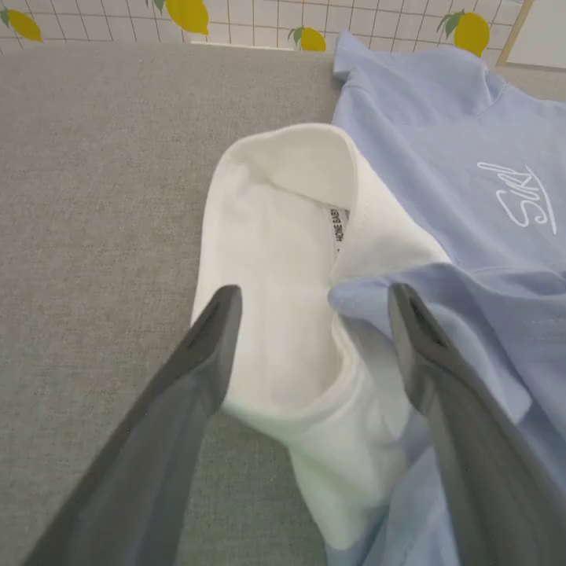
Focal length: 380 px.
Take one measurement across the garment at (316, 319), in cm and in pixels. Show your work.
Real span: about 14.7 cm
Edge pixels: (298, 482), (338, 128)
Span in the image = sqrt((338 - 298)^2 + (482 - 128)^2) = 356 px
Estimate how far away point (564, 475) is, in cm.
14.7
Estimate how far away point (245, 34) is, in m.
0.794
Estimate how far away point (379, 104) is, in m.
0.289
